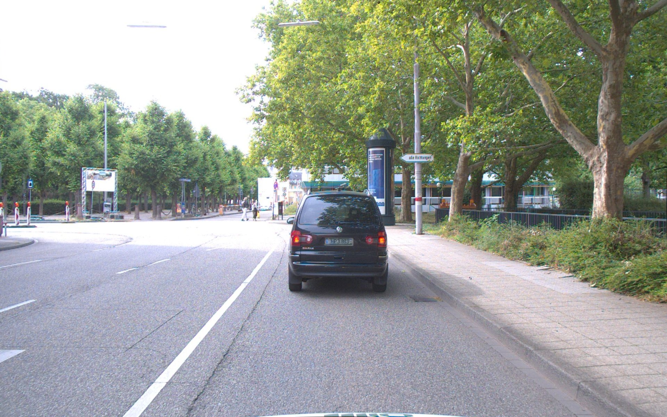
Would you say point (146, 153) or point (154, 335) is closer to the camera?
point (154, 335)

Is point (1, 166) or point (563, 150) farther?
point (563, 150)

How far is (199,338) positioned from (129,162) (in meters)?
42.7

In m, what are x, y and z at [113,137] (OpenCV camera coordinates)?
(-22.44, -6.40, 55.82)

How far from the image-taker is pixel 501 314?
287 inches

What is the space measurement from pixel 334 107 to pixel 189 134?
2841 cm

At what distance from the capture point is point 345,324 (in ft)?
23.9

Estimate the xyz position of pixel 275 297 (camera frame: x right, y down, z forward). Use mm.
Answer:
(-1051, 1461, 9255)

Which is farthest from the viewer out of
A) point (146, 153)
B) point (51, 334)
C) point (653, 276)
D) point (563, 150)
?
point (146, 153)

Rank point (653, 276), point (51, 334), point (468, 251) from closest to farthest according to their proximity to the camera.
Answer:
point (51, 334) → point (653, 276) → point (468, 251)

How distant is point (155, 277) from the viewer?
1123 cm

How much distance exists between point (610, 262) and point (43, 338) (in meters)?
8.33

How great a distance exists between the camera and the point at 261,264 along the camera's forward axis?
45.3 feet

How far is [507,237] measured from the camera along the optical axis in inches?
582

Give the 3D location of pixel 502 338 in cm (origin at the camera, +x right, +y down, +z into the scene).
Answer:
(192, 150, 659)

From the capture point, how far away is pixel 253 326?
709cm

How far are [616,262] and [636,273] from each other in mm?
820

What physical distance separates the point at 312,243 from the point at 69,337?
150 inches

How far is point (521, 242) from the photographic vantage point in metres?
13.9

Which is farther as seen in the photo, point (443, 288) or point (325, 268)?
point (443, 288)

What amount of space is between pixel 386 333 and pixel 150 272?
6.81 meters

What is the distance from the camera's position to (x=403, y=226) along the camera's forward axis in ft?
95.2

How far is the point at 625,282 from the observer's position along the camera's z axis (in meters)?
8.40
